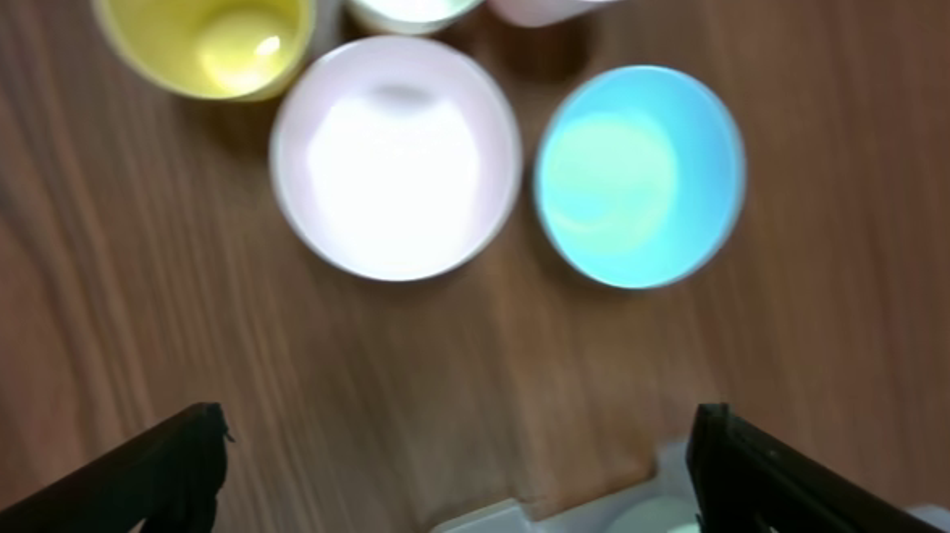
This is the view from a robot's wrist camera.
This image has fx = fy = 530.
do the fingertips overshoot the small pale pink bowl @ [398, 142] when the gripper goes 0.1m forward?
No.

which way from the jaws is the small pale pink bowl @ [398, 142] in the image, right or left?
Left.

